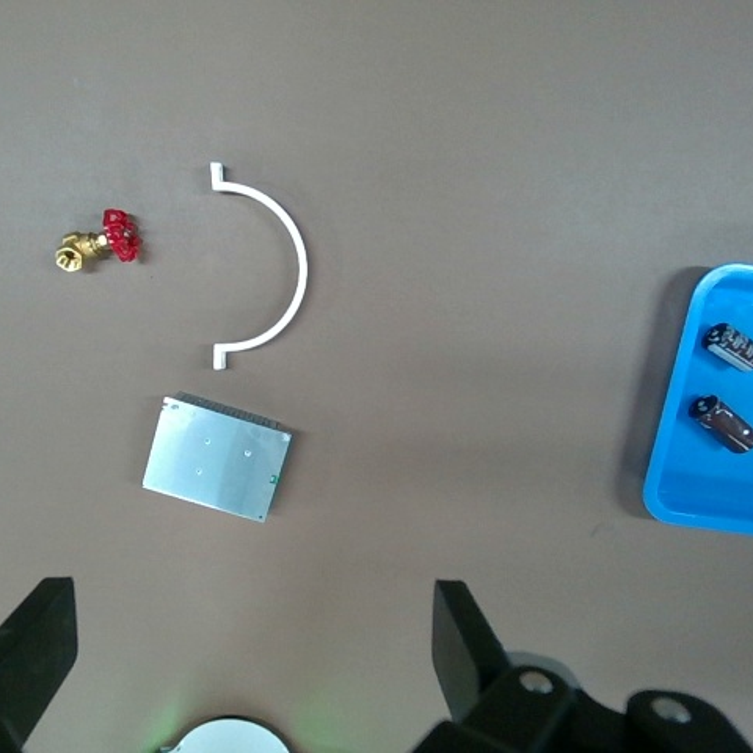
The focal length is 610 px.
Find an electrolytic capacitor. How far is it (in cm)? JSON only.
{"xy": [711, 411], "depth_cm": 58.6}
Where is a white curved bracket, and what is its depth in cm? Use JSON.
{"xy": [218, 184], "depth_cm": 57.6}
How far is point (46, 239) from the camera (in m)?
0.610
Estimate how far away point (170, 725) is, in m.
0.705
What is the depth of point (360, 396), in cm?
62.9
